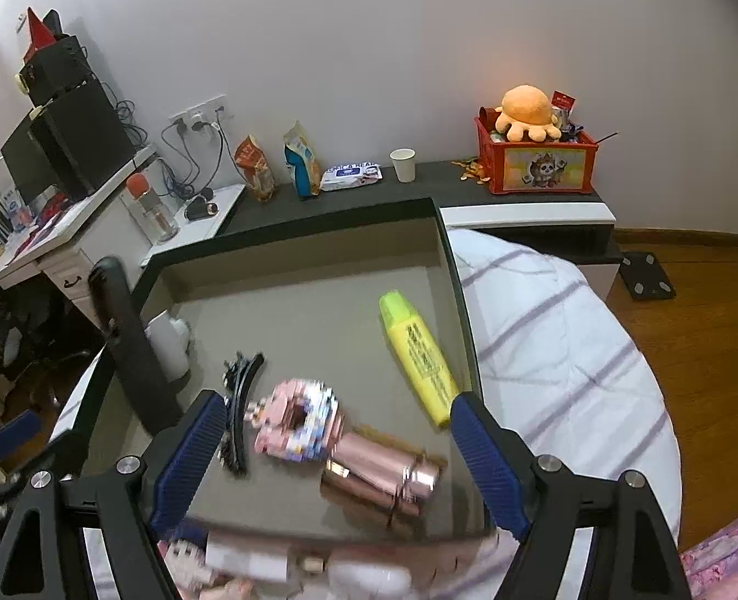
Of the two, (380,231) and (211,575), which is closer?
(211,575)

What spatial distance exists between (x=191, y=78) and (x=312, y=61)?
42.2 cm

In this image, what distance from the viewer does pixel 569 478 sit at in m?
0.07

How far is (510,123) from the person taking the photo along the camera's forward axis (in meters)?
0.77

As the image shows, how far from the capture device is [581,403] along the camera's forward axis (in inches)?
7.11

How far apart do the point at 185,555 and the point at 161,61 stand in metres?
1.29

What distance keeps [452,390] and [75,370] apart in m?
1.97

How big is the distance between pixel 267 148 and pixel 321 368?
3.434 ft

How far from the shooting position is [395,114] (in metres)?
0.95

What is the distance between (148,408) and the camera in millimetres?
204

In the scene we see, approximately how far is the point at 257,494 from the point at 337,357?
111 millimetres

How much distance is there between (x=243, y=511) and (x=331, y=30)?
108.5 centimetres

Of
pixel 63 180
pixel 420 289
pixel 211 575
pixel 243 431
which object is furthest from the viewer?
pixel 63 180

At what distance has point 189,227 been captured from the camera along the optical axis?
1.02 metres

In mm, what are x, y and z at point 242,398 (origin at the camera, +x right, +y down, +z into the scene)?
(-88, 70, 221)

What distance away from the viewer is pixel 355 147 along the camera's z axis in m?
1.05

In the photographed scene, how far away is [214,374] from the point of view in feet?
0.82

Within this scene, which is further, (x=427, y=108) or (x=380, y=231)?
(x=427, y=108)

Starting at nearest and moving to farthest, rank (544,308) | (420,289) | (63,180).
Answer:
(544,308) → (420,289) → (63,180)

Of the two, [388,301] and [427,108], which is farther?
[427,108]

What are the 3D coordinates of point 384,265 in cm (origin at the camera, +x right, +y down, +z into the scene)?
(1.3, -2.9, 29.4)

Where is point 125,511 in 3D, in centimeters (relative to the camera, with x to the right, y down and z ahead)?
(-5.1, 4.5, 4.7)

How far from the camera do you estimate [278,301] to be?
293 millimetres
